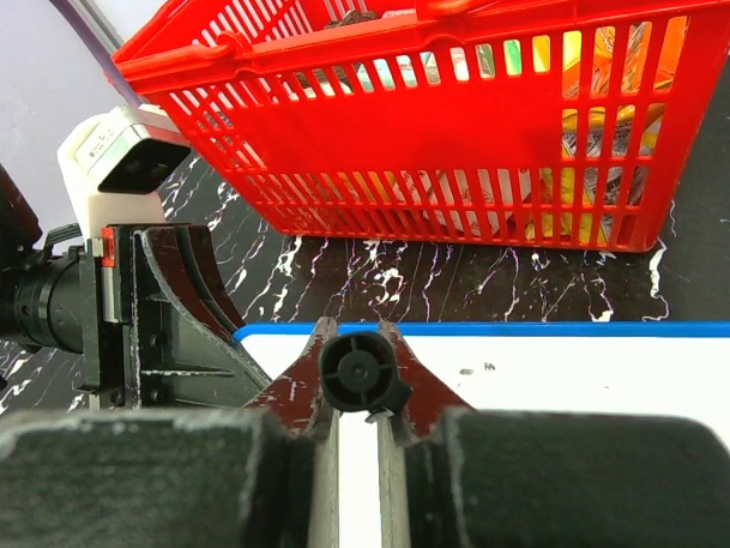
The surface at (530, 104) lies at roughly 28.2 centimeters from the camera.
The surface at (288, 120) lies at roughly 36.3 centimeters from the camera.
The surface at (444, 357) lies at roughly 21.3 centimeters from the camera.
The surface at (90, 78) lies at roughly 72.9 centimeters from the camera.
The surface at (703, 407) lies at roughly 17.9 centimeters from the camera.
